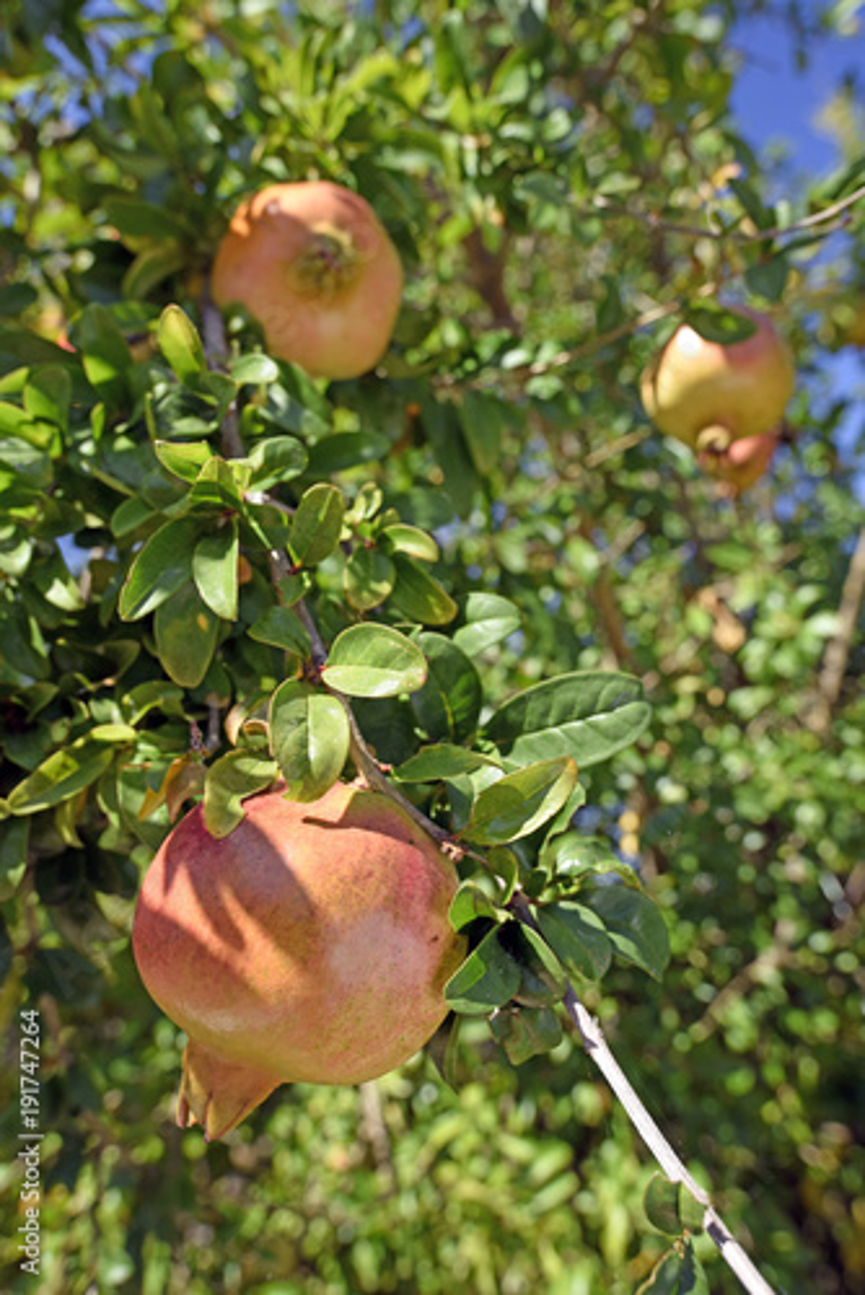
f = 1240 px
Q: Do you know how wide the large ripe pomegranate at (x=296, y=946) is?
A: 8.8 centimeters
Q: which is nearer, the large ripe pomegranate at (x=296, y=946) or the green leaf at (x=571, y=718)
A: The large ripe pomegranate
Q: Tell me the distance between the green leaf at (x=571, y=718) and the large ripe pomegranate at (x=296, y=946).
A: 11.0 centimeters
